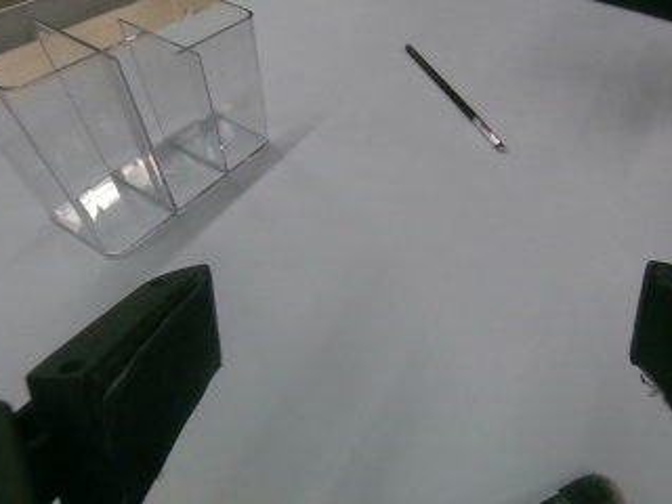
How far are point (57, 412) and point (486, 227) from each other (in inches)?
9.59

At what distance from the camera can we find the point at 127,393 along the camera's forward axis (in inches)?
2.57

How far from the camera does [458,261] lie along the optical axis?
251 mm

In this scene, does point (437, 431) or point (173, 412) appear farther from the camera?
point (437, 431)

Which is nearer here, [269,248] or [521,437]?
[521,437]

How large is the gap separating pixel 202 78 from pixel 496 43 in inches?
11.58

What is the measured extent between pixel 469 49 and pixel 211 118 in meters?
0.26

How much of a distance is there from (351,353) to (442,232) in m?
0.09

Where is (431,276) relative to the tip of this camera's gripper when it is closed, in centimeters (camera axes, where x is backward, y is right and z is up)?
(-13.3, 3.1, -0.6)

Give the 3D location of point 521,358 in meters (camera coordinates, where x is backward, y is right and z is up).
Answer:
(-0.214, 0.090, -0.052)

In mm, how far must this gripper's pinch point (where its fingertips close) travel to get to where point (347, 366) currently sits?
111

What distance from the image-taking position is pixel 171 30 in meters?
0.26

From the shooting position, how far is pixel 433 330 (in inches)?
8.82

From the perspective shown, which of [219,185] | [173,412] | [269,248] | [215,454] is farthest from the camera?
[219,185]

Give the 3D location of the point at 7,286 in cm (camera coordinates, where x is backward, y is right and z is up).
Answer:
(-24.2, -16.2, -1.7)

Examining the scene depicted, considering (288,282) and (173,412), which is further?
(288,282)

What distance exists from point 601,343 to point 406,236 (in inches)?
4.62

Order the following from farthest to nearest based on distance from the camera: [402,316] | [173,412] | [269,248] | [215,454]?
1. [269,248]
2. [402,316]
3. [215,454]
4. [173,412]

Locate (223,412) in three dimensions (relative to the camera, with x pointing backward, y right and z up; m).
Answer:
(-0.200, -0.048, -0.069)

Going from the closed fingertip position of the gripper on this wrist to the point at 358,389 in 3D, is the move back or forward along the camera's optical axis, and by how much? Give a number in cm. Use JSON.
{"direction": "forward", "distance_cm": 9.4}

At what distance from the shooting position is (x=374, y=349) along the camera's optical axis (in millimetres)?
218

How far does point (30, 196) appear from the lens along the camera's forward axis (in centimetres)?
28.1

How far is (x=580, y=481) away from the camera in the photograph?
175mm

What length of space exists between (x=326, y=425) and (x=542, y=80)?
33.2cm

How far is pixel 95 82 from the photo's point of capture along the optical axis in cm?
19.3

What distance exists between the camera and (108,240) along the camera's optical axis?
0.793 ft

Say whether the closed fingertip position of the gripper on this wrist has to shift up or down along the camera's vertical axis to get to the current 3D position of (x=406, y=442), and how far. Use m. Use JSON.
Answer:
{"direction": "down", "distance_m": 0.073}
